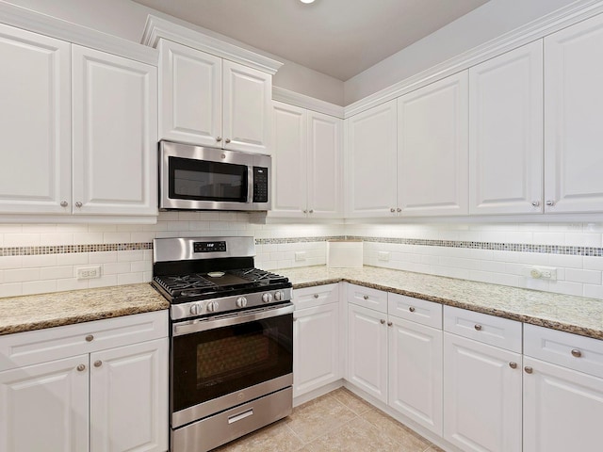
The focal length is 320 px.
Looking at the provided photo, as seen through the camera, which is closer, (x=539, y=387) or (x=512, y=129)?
(x=539, y=387)

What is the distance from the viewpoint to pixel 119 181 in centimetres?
185

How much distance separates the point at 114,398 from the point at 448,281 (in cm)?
219

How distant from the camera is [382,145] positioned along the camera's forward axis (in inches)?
101

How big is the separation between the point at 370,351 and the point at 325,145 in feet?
5.65

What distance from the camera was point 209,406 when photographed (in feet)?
5.98

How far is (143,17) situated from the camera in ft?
7.22

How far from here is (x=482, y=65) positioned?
194 centimetres

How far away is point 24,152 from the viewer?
1601mm

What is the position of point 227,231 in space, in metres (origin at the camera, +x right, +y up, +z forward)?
(-0.60, -0.04, 2.56)

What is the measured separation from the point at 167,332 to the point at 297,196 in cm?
140

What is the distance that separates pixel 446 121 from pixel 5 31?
250 centimetres

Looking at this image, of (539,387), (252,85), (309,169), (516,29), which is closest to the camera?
(539,387)

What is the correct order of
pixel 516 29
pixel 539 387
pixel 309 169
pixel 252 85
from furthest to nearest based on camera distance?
pixel 309 169 > pixel 252 85 > pixel 516 29 > pixel 539 387

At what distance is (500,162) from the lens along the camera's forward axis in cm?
186

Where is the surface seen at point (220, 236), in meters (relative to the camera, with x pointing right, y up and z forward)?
(-0.64, -0.09, 2.49)

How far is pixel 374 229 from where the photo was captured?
3.06m

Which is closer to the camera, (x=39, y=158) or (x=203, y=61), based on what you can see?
(x=39, y=158)

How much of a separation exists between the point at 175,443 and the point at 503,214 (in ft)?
7.38

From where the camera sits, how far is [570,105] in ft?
5.22

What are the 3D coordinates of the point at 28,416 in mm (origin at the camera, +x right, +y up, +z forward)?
(-1210, -847, 1410)

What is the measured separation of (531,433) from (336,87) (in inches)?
124

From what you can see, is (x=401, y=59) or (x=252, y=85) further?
(x=401, y=59)
